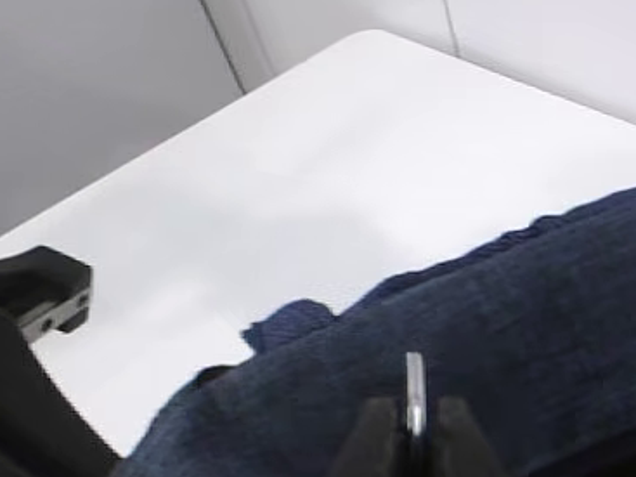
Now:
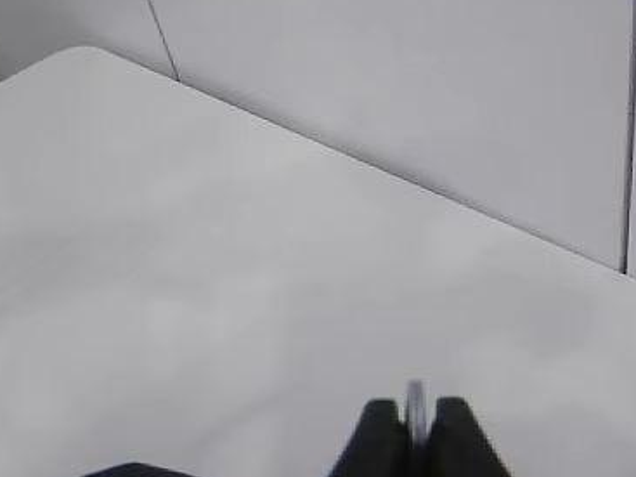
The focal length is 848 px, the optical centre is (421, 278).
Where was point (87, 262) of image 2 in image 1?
[387, 218]
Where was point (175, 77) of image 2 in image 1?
[455, 54]
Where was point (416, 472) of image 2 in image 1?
on the gripper
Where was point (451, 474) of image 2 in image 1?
on the gripper
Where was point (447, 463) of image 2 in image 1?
on the gripper
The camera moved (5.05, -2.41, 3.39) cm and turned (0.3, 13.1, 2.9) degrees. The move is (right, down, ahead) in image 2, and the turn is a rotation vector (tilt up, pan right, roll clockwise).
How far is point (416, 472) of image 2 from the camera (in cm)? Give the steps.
In image 1: it moves with the camera, so can't triangulate
Depth by eye ≈ 10.4 cm
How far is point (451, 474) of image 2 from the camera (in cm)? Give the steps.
In image 1: it moves with the camera, so can't triangulate
Depth by eye ≈ 9.6 cm
